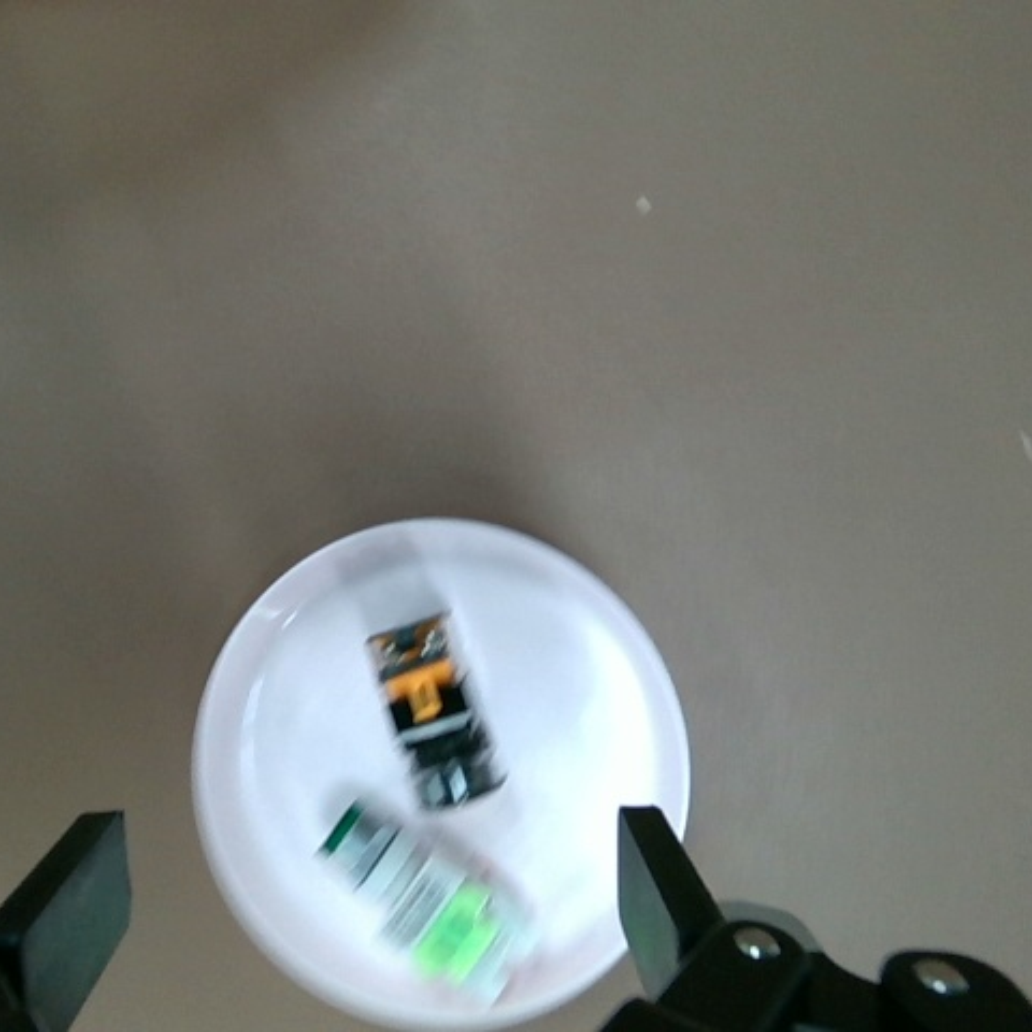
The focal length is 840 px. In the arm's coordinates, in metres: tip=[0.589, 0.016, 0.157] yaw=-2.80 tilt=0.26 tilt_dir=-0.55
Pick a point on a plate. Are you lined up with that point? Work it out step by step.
Plate: at (594, 643)
Spot straight below the gripper: (452, 721)
Offset right in the image ≈ 0.050 m
Offset up in the image ≈ 0.025 m
Image right, in the arm's axes = (cos(yaw), sin(yaw)) = (cos(-2.80), sin(-2.80)) = (-0.942, -0.335)
Image up, in the arm's axes = (-sin(yaw), cos(yaw)) = (0.335, -0.942)
Move = offset right × image right + offset up × image up = 0.050 × (-0.942, -0.335) + 0.025 × (0.335, -0.942) = (-0.039, -0.040) m
Target = tip + move = (0.589, 0.016) + (-0.039, -0.040) = (0.550, -0.024) m
Distance to move = √((-0.039)² + (-0.040)²) = 0.056 m
Lined up (within 0.02 m)? 0.056 ≥ 0.02, so no
